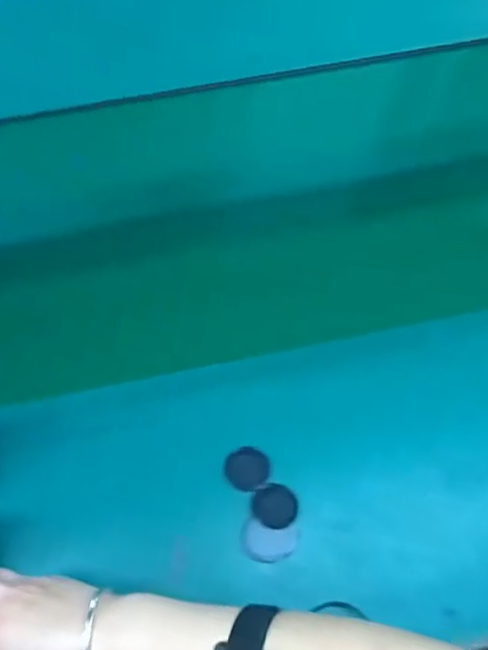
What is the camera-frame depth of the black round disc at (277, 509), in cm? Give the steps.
Opposite edges: (250, 506), (299, 506)
Real size across the line of sight: about 5.4 cm
Apparent size = 299 - 250 = 49 px
Focal length: about 550 px
Distance = focal length * real size / apparent size = 550 * 5.4 / 49 = 60.6 cm
